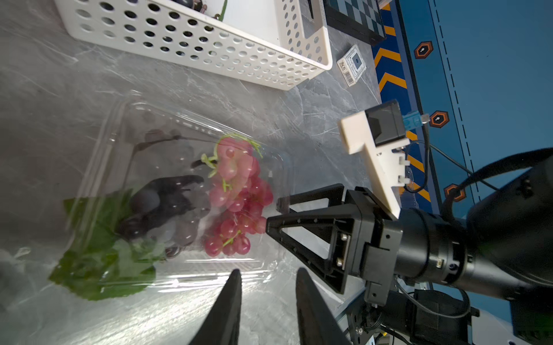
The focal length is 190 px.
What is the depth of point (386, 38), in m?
0.624
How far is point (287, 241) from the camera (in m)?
0.179
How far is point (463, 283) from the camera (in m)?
0.154
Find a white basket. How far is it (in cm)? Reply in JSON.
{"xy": [194, 41], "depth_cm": 18.8}
